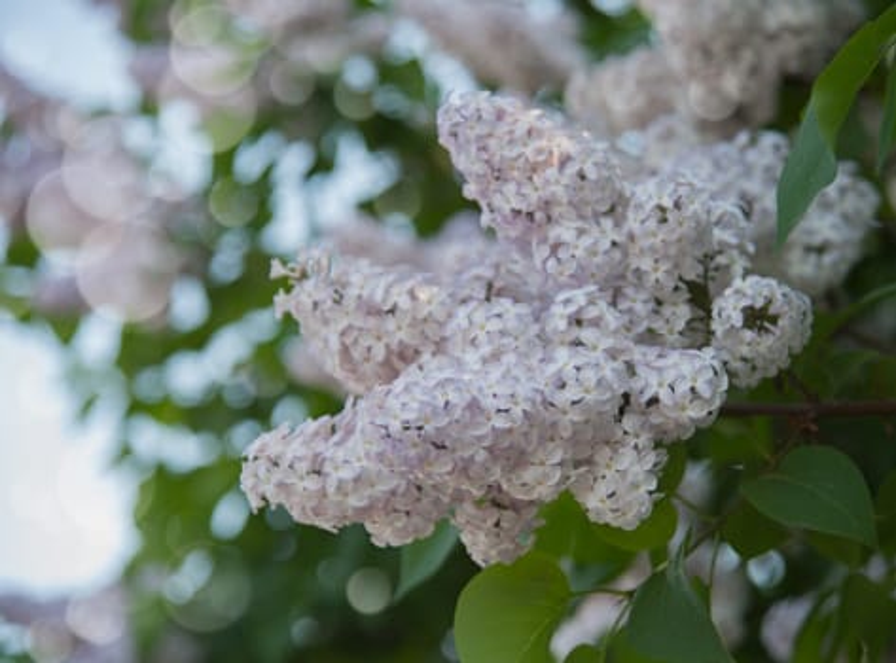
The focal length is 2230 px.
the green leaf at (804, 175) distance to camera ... 62.0 centimeters
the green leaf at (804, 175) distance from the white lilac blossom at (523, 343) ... 9.1 centimeters
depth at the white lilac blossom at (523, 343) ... 62.2 centimeters
